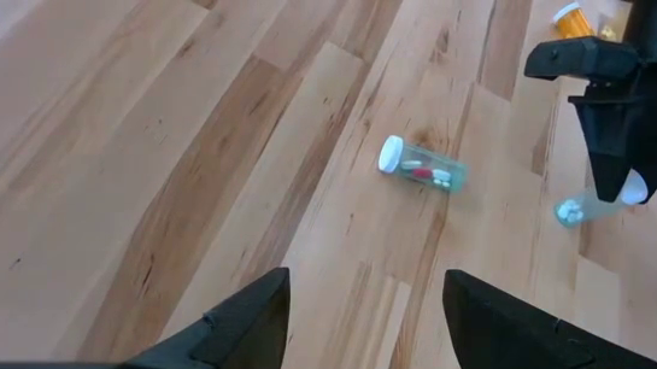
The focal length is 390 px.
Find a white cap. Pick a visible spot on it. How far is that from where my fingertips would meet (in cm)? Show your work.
Where the fingertips would meet: pixel (375, 288), depth ~ 11.0 cm
White cap: pixel (391, 152), depth ~ 28.0 cm
Forward = object depth - fingertip depth = 28.0 - 11.0 = 17.0 cm
Right of the fingertips ~ 2.7 cm
Down from the fingertips ~ -6.8 cm
Straight-line distance = sqrt(forward**2 + right**2 + down**2) = sqrt(17.0**2 + 2.7**2 + (-6.8)**2) = 18.5 cm
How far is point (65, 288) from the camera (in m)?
0.209
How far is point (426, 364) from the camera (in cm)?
25.2
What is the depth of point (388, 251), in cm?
27.2
